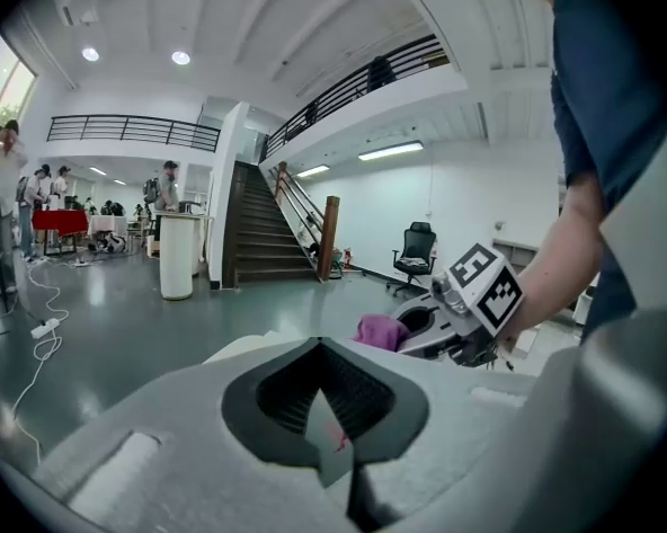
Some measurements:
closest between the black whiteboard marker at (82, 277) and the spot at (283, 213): black whiteboard marker not found
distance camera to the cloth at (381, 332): 0.21m
